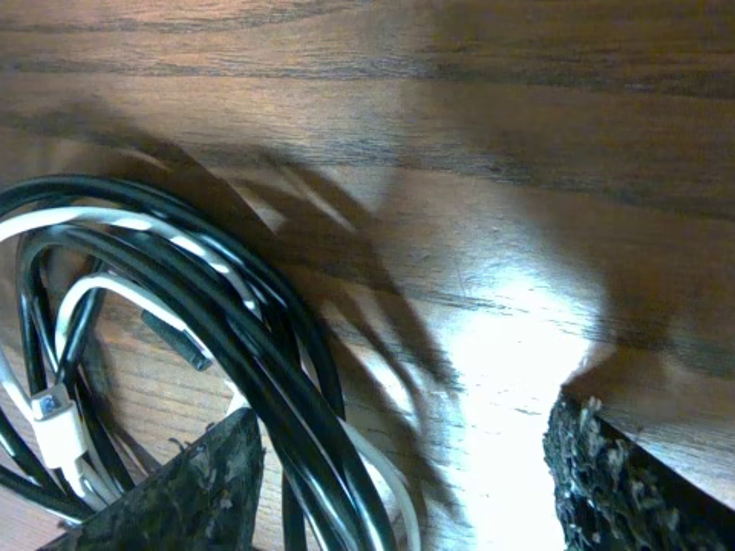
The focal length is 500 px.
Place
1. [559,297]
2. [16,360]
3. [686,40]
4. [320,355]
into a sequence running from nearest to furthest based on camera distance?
[686,40], [559,297], [320,355], [16,360]

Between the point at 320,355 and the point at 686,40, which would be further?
the point at 320,355

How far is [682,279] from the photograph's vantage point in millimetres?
74

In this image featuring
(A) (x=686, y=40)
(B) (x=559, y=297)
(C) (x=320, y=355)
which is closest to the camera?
(A) (x=686, y=40)

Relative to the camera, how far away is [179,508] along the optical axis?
2.48 inches

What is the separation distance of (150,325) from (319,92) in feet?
0.234

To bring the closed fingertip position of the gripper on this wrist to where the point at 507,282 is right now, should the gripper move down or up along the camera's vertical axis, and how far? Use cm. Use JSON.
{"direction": "up", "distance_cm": 3.3}

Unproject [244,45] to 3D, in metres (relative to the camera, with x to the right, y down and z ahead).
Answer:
(-0.021, -0.040, 0.088)

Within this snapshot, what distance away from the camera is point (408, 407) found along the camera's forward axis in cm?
10.7

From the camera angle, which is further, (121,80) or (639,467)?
(121,80)

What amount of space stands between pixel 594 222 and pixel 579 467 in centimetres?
4.0

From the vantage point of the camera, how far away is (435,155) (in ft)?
0.268

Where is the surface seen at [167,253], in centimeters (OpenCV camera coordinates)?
(-3.9, -0.4, 9.9)

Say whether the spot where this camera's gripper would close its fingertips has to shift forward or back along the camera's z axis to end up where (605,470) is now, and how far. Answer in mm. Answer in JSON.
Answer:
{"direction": "back", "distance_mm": 26}

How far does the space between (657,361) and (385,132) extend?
0.198ft

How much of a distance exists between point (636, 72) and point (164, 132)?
8.6 centimetres

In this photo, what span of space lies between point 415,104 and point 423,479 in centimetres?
8.2

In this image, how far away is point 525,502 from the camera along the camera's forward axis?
104mm

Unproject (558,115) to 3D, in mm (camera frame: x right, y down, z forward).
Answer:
(28, -24, 72)

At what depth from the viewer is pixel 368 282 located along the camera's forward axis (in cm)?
9.8

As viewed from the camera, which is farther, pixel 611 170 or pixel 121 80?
pixel 121 80

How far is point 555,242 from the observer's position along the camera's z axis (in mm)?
80

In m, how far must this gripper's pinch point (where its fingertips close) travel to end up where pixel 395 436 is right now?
0.017

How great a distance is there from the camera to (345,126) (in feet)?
0.283

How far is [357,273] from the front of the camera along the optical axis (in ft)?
0.321

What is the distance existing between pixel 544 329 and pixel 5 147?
0.427 ft

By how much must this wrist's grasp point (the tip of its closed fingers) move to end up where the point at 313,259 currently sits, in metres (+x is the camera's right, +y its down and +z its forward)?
(-0.017, -0.038, 0.006)
